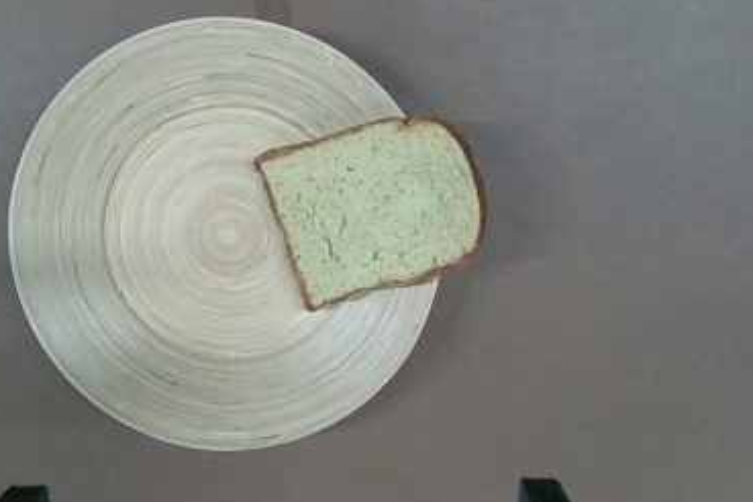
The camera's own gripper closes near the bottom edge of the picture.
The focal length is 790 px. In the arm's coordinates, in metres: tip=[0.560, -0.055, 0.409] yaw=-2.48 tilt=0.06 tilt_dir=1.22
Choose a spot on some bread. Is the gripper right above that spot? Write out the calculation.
Bread: at (380, 205)
Spot straight below the gripper: (350, 226)
Gap right in the image ≈ 0.021 m
Gap up in the image ≈ 0.015 m
Image right, in the arm's axes = (cos(yaw), sin(yaw)) = (cos(-2.48), sin(-2.48)) = (-0.789, -0.614)
Image up, in the arm's axes = (-sin(yaw), cos(yaw)) = (0.614, -0.789)
Move = gap right × image right + gap up × image up = 0.021 × (-0.789, -0.614) + 0.015 × (0.614, -0.789) = (-0.007, -0.025) m
New position = tip + move = (0.560, -0.055) + (-0.007, -0.025) = (0.553, -0.080) m
Length of the move = √((-0.007)² + (-0.025)²) = 0.026 m
Lined up (within 0.02 m)? 0.026 ≥ 0.02, so no
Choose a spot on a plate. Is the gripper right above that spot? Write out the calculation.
Plate: at (149, 260)
Spot straight below the gripper: (350, 226)
Gap right in the image ≈ -0.148 m
Gap up in the image ≈ -0.028 m
Image right, in the arm's axes = (cos(yaw), sin(yaw)) = (cos(-2.48), sin(-2.48)) = (-0.789, -0.614)
Image up, in the arm's axes = (-sin(yaw), cos(yaw)) = (0.614, -0.789)
Move = gap right × image right + gap up × image up = -0.148 × (-0.789, -0.614) + (-0.028) × (0.614, -0.789) = (0.100, 0.113) m
New position = tip + move = (0.560, -0.055) + (0.100, 0.113) = (0.660, 0.058) m
Length of the move = √(0.100² + 0.113²) = 0.151 m
Lined up (within 0.02 m)? 0.151 ≥ 0.02, so no
